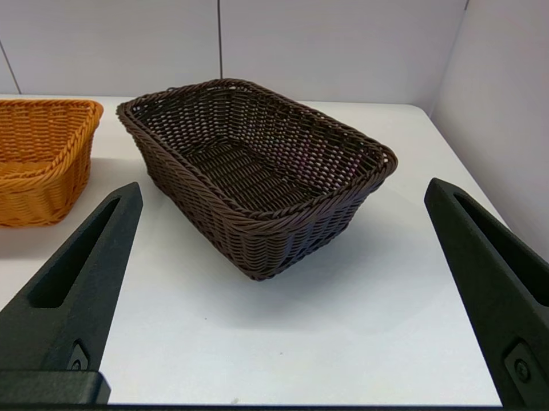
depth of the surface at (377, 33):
591 mm.
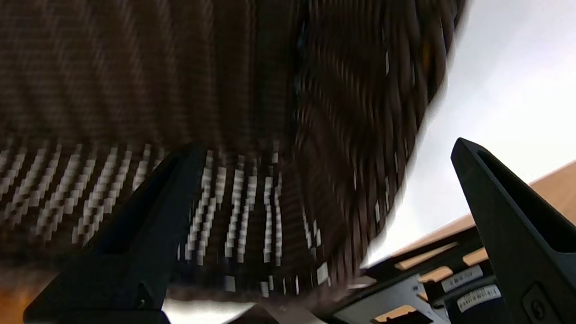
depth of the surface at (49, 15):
193 mm.
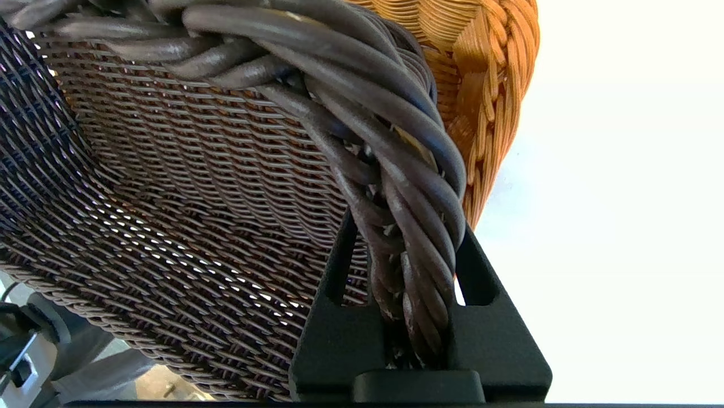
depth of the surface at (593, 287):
265 mm.
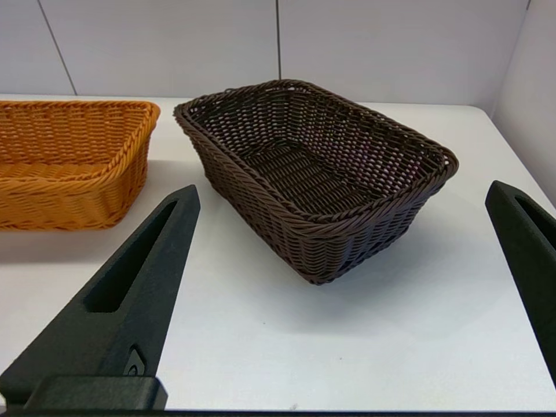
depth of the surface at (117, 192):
387 mm.
